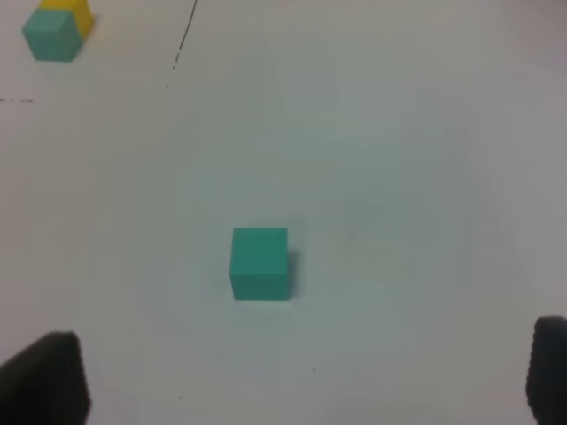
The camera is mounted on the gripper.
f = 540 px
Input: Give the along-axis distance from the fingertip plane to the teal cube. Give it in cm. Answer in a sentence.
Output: Along where the gripper points, the separation between its tips and the teal cube is 23.5 centimeters.
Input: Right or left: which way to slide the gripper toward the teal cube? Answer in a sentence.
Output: Relative to the end effector, the teal cube falls on the left.
